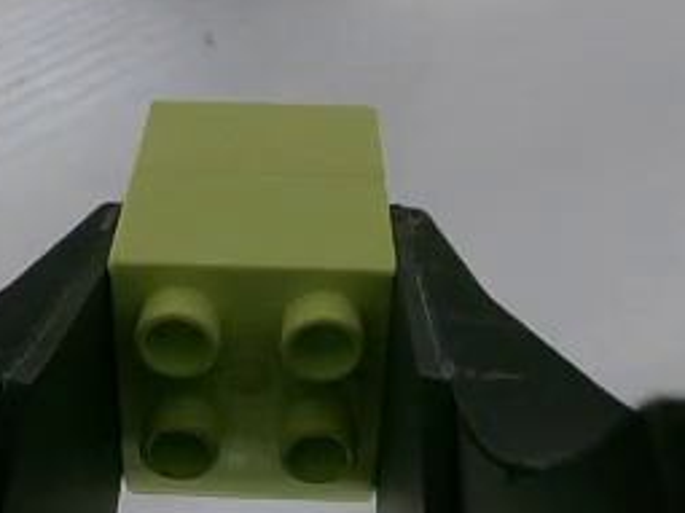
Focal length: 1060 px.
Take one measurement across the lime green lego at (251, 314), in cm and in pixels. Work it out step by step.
Actual size ≈ 5.0 cm
Endpoints: (247, 496), (256, 107)
Size in the image = √((256 − 247)² + (496 − 107)²) = 389 px
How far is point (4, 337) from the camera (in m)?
0.096
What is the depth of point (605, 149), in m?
0.304
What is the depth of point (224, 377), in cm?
12.3
